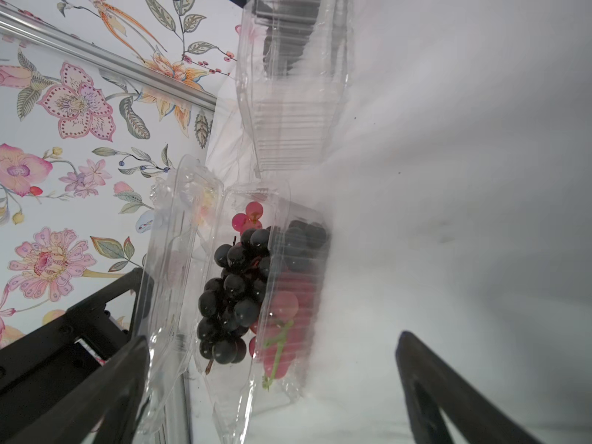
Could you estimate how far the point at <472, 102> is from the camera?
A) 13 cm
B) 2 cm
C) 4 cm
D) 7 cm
A
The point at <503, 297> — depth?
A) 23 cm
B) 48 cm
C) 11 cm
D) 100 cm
C
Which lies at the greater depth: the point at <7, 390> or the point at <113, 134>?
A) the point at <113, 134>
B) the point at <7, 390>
A
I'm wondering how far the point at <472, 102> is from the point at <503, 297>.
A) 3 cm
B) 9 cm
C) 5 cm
B
